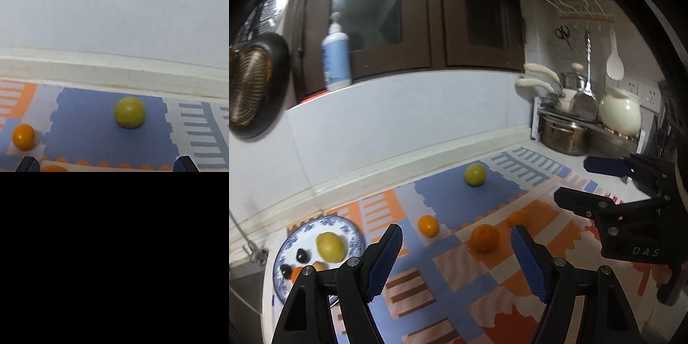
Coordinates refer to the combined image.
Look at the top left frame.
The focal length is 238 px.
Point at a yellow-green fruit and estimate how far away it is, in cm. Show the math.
Location: (129, 112)
Edge pixels: (113, 112), (145, 112)
Apparent size = 145 - 113 = 32 px
True size ≈ 4.9 cm
Distance = focal length × true size / apparent size = 238 × 4.9 / 32 = 36.4 cm
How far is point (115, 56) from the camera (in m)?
0.46
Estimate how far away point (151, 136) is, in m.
0.35
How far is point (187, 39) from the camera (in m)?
0.43
